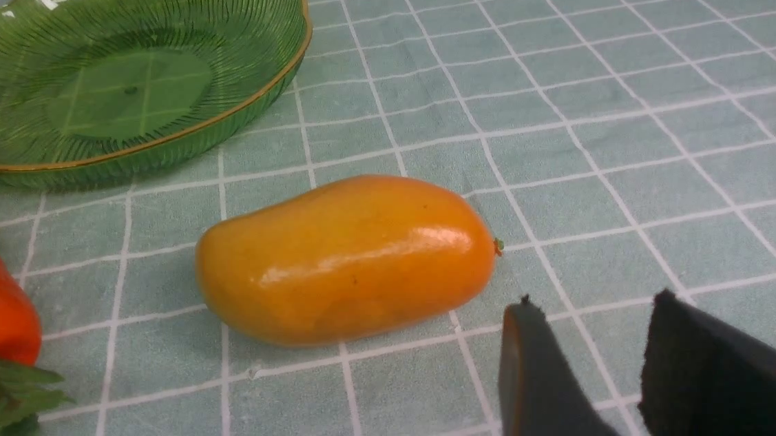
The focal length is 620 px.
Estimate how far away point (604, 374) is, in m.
0.233
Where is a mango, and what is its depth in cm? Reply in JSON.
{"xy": [327, 269], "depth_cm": 22.6}
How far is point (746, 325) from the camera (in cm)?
24.3
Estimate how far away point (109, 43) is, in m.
0.463
